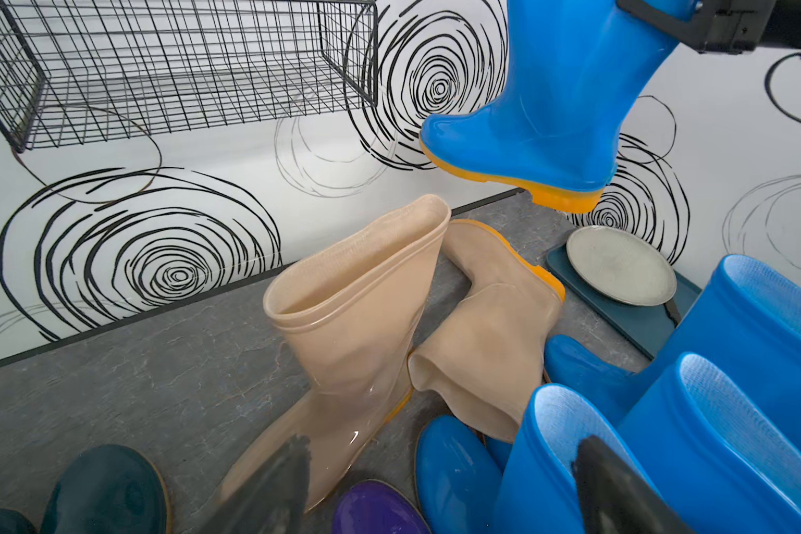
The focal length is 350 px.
How much farther forward along the tool axis is the glossy purple rubber boot at pixel (377, 528) than the fingertips? Use a full sentence.

To be level with the glossy purple rubber boot at pixel (377, 528), the gripper must still advance 119 millimetres.

How far forward of the tool tip is the tan boot at pixel (478, 361), along the tool axis? Use a full sentence.

The forward offset of the tan boot at pixel (478, 361) from the gripper's fingertips along the tool axis is 252 millimetres.

Gripper-to-glossy purple rubber boot at pixel (377, 528) alignment offset, please. Use a full sentence.

The horizontal and vertical correction to target the glossy purple rubber boot at pixel (377, 528) is 63 millimetres to the left and 278 millimetres down.

What's the sideways correction so the jaws line up with the tan boot at pixel (478, 361)? Use a full sentence.

I need to move sideways to line up with the tan boot at pixel (478, 361), and the move is 39 millimetres to the right.

